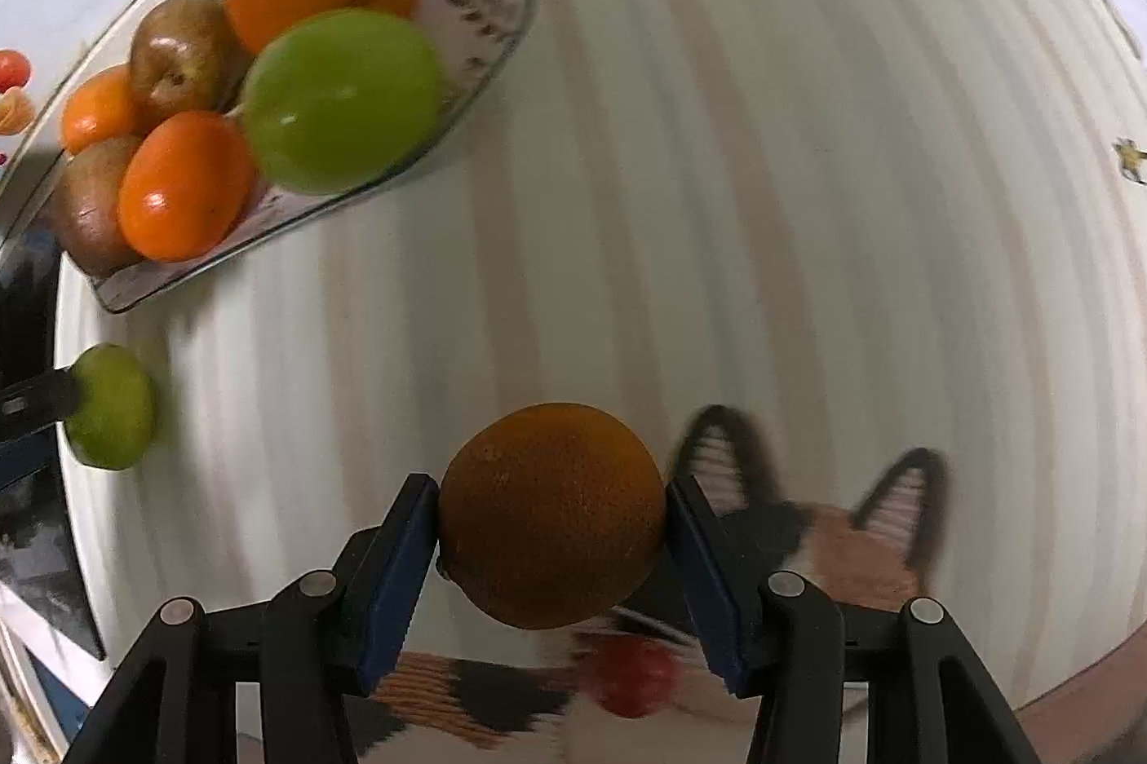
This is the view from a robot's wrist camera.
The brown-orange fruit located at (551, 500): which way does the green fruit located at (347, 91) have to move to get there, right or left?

Right

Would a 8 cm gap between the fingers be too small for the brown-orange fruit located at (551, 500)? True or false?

False

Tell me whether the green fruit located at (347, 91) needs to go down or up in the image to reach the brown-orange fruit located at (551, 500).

Down

